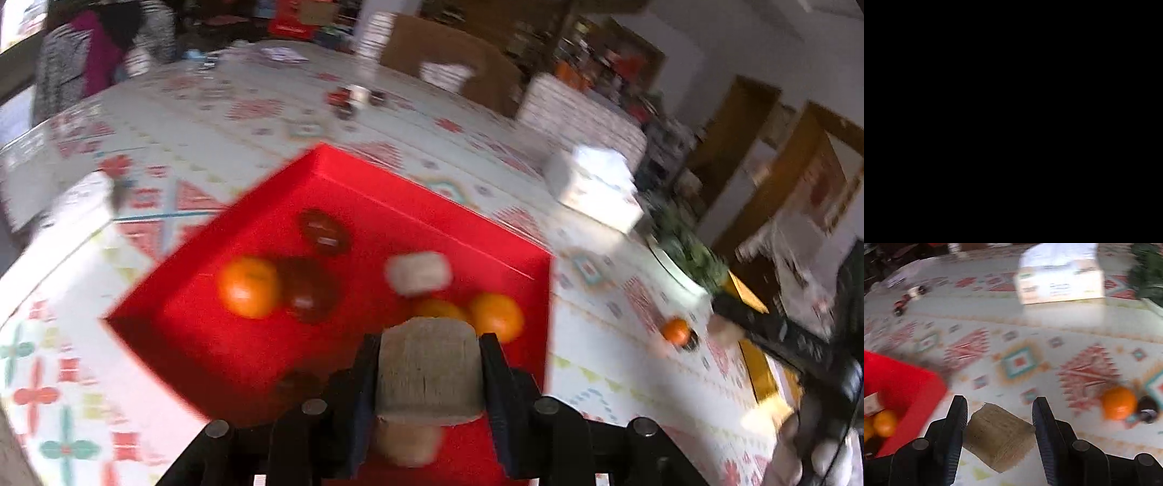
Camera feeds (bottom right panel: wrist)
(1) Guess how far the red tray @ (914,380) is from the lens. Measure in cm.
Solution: 31.2 centimetres.
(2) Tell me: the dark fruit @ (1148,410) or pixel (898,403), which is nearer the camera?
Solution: The dark fruit @ (1148,410).
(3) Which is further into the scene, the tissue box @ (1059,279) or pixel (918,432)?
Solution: The tissue box @ (1059,279).
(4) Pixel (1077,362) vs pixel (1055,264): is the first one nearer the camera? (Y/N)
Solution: Y.
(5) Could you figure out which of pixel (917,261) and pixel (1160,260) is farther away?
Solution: Pixel (917,261).
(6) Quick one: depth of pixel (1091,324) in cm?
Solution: 30.6 centimetres.
